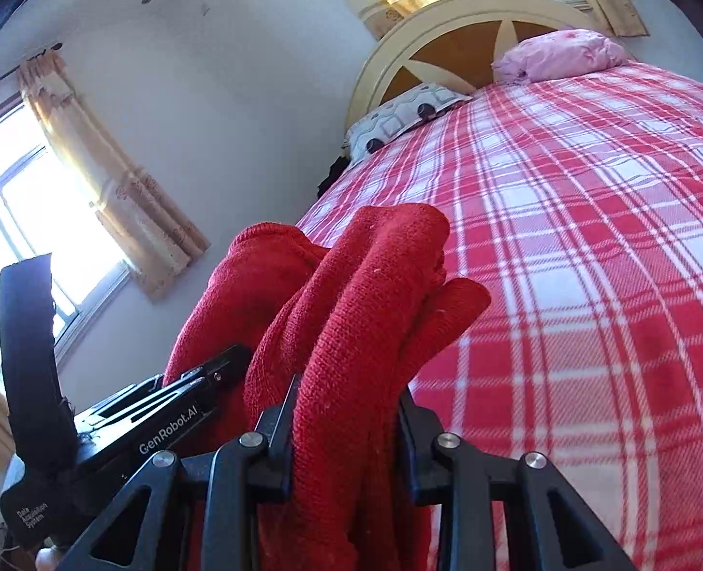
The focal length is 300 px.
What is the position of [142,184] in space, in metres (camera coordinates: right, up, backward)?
(-1.010, 0.516, -1.127)

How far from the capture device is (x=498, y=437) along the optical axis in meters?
0.144

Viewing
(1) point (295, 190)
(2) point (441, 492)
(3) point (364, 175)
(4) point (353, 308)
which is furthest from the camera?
(1) point (295, 190)

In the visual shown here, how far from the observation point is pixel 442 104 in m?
1.026

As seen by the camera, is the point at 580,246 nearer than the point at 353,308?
No

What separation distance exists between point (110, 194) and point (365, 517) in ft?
4.992

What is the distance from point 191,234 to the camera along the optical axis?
1319 millimetres

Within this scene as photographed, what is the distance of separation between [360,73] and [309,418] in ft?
5.954

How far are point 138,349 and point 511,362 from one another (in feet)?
4.732

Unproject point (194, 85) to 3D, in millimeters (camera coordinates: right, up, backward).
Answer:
(-1075, 1428, -1512)

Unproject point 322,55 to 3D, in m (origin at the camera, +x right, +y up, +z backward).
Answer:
(-0.164, 1.374, -1.372)

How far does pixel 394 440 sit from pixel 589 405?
13.0cm

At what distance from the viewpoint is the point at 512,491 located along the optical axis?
58 mm

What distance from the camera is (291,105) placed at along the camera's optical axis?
1.673 m

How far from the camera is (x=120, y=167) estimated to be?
3.412 ft

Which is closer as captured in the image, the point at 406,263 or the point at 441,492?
the point at 441,492

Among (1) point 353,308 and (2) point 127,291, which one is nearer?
(1) point 353,308

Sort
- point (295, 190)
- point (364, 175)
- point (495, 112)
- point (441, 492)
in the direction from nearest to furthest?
point (441, 492)
point (495, 112)
point (364, 175)
point (295, 190)

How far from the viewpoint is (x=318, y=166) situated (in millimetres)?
1909

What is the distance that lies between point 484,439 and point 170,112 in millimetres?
2065

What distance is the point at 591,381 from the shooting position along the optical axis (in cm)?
12.9

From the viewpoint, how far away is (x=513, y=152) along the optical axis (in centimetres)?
41.9

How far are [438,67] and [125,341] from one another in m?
2.038
